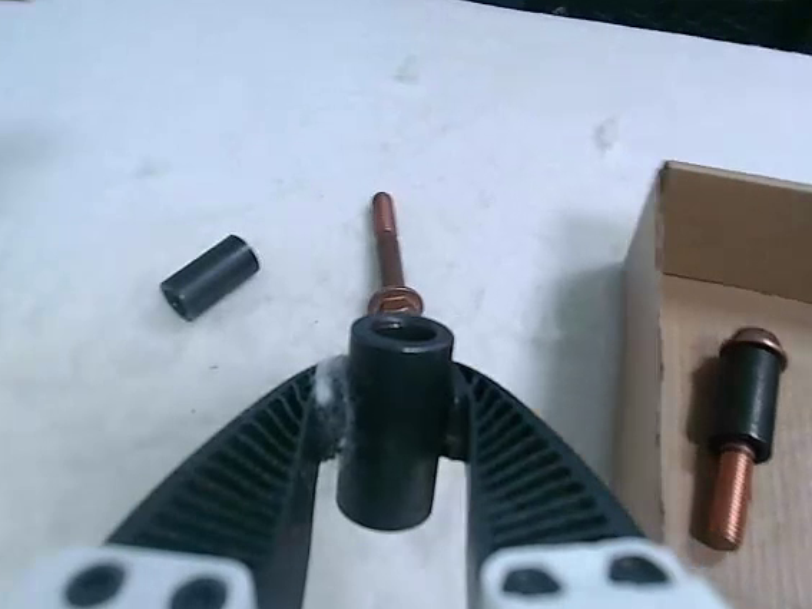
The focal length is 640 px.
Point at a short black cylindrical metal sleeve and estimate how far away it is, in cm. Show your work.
Pixel: (400, 356)
Opposite edges: (386, 528), (406, 316)
Span in the image = sqrt((406 - 386)^2 + (528 - 316)^2) = 213 px
Physical span: about 4.0 cm
Distance = focal length * physical span / span in the image = 640 * 4.0 / 213 = 12.0 cm
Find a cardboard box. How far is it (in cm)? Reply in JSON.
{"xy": [735, 250], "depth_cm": 24.3}
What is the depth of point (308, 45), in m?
0.38
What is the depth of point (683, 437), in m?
0.21
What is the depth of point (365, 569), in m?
0.18
